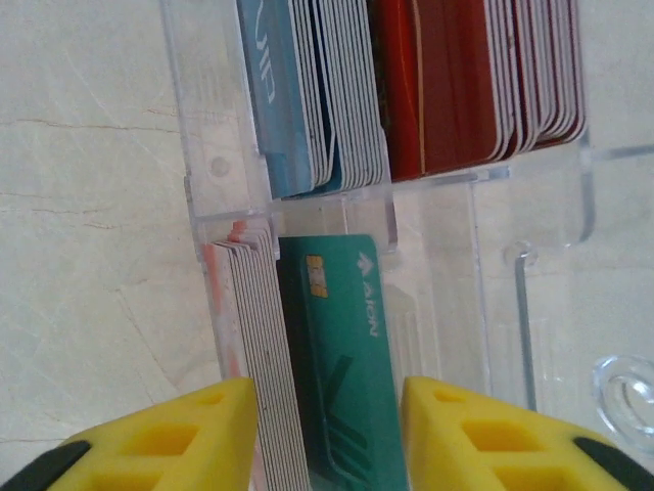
Does the point at x=226, y=116 lie beyond 6.9cm of the camera? True or false?
True
Does the point at x=119, y=401 lie beyond 7.3cm of the camera? True or false?
True
Does the point at x=518, y=226 lie beyond 10cm of the camera? True or false?
True
Does the point at x=341, y=432 lie beyond 6cm of the camera? True or false?
True
Does the point at x=289, y=412 lie beyond 5cm of the camera? True or false?
True
Does the point at x=246, y=102 lie beyond 20cm of the camera? True or false?
False
